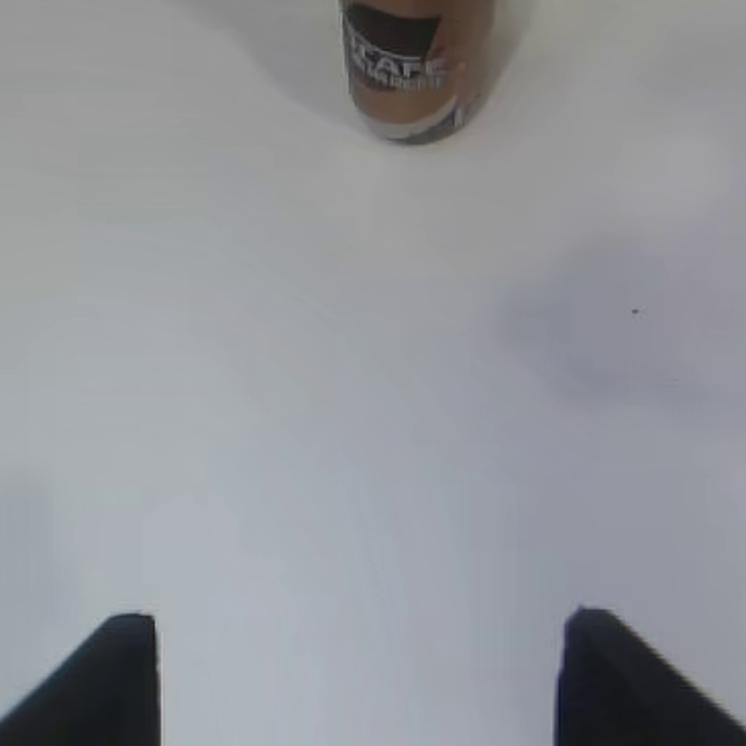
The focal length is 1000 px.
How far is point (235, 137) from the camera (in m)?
0.433
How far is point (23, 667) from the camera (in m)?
0.391
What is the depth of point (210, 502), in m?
0.400
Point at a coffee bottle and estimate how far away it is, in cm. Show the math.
Pixel: (416, 19)
Opposite edges: (347, 52), (486, 52)
Size in the image = 486 - 347 = 139 px
True size ≈ 5.2 cm
Distance from the camera = focal length * true size / size in the image = 1000 * 5.2 / 139 = 37.4 cm
